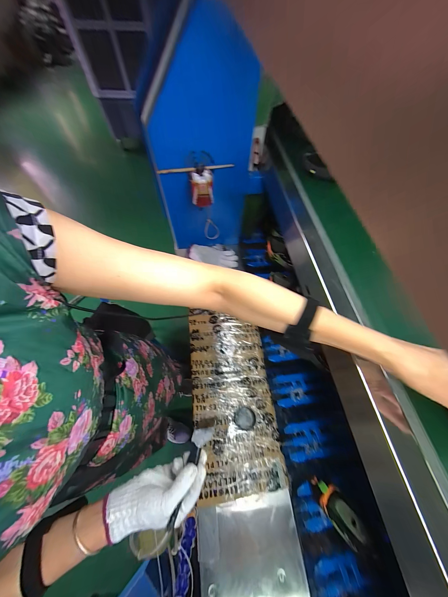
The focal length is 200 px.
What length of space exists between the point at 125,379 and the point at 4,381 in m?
0.243

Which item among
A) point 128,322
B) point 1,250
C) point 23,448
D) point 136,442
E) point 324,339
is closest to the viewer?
point 1,250

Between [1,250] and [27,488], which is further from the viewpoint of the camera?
[27,488]

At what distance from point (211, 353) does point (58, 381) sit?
49.6 centimetres

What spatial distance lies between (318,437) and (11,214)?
789 mm

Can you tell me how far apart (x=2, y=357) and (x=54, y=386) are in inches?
2.04

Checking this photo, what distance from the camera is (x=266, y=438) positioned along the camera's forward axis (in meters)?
0.561

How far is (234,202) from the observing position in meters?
0.774

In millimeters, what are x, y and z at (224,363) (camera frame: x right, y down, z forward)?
(1, 214, 656)

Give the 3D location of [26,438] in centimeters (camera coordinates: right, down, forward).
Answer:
(-17.1, 12.0, 17.2)

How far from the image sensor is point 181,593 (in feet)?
1.155

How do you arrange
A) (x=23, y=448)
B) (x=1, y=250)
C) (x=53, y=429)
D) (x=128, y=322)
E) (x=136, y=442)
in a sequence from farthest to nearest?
1. (x=128, y=322)
2. (x=136, y=442)
3. (x=53, y=429)
4. (x=23, y=448)
5. (x=1, y=250)

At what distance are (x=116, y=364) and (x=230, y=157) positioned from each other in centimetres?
62.3

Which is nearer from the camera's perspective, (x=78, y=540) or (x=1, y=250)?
(x=1, y=250)

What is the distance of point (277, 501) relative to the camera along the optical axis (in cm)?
50.5

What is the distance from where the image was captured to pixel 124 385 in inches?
14.81

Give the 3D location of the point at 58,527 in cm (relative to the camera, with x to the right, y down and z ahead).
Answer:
(-24.5, 34.0, 29.6)

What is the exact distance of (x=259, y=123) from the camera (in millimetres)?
549

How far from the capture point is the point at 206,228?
2.648 ft

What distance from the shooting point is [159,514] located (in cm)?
29.8

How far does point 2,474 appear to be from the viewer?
0.161 metres

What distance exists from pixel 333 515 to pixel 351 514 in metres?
0.050

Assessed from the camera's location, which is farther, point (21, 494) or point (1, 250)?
point (21, 494)
